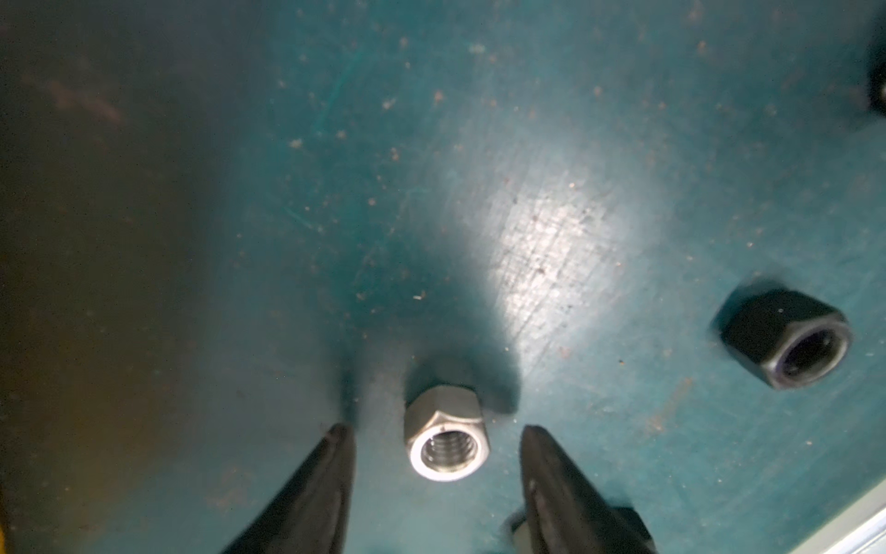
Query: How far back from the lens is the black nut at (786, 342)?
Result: Roughly 3.3 in from the viewpoint.
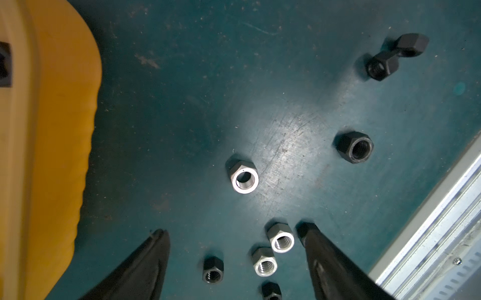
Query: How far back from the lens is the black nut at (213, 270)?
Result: Roughly 6.6 in from the viewpoint.
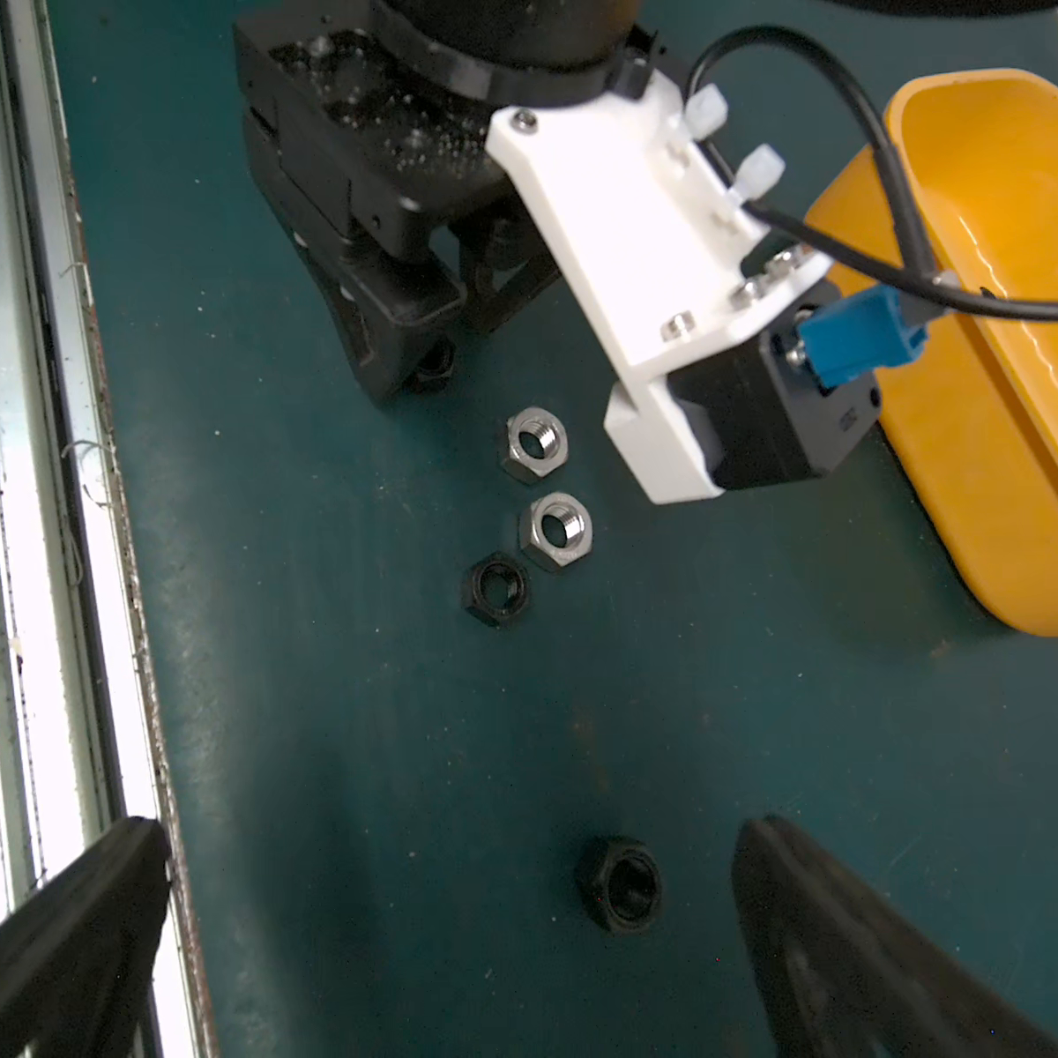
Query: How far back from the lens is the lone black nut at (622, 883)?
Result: Roughly 7.6 in from the viewpoint.
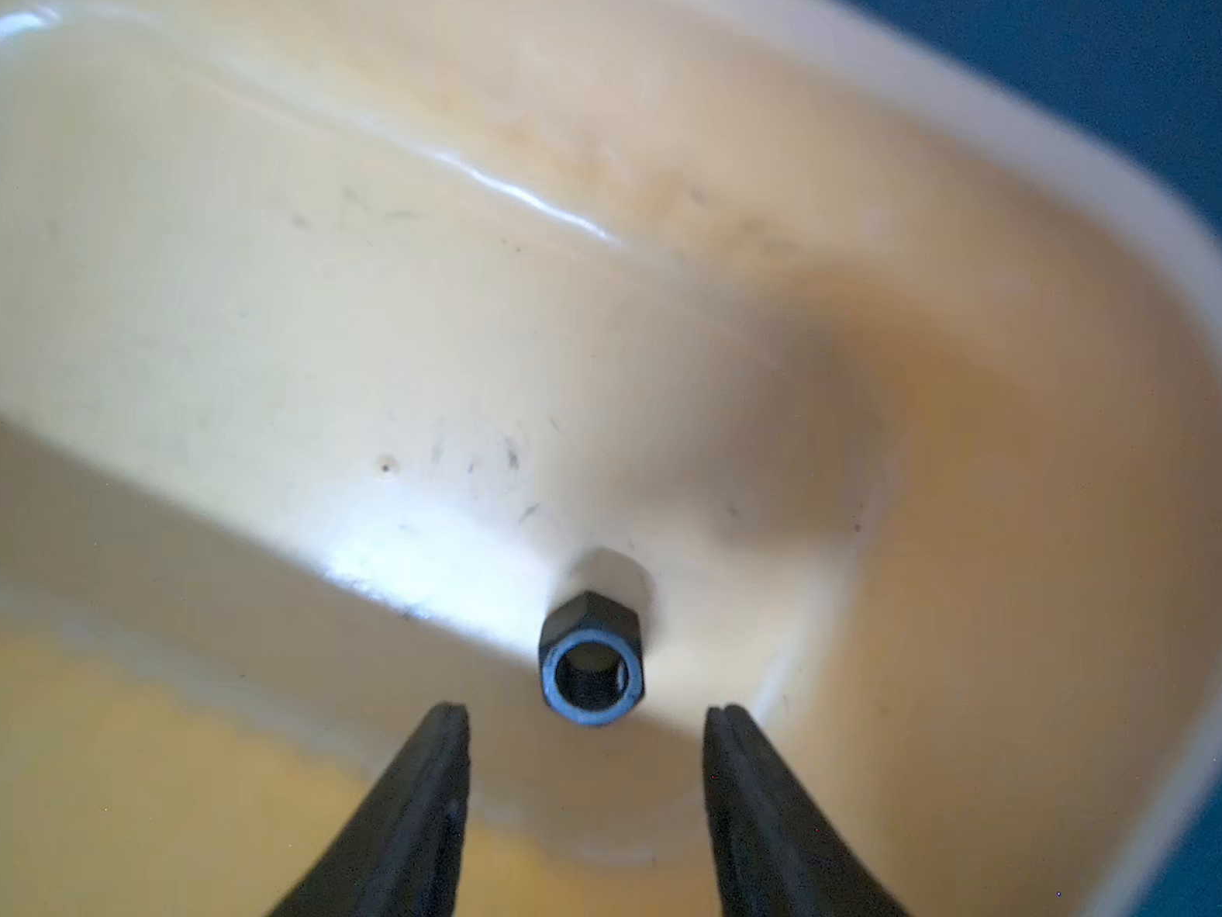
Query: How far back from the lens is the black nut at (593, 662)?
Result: Roughly 5.1 in from the viewpoint.
